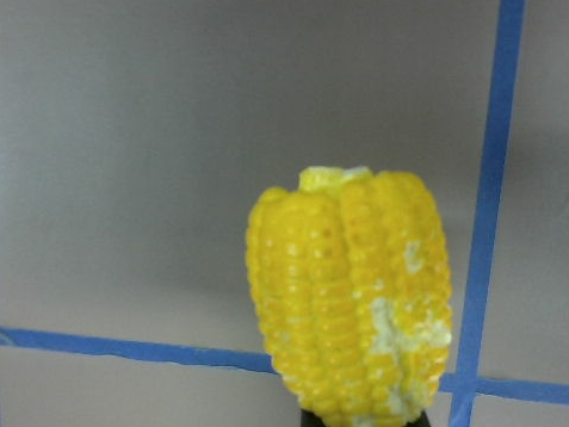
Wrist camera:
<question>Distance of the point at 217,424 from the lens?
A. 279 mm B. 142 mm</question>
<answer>A</answer>
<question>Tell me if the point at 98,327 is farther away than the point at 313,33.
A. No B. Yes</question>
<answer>B</answer>
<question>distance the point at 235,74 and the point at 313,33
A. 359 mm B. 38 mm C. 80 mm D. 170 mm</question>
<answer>B</answer>
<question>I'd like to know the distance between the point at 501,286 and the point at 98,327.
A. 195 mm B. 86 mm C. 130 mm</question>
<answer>A</answer>
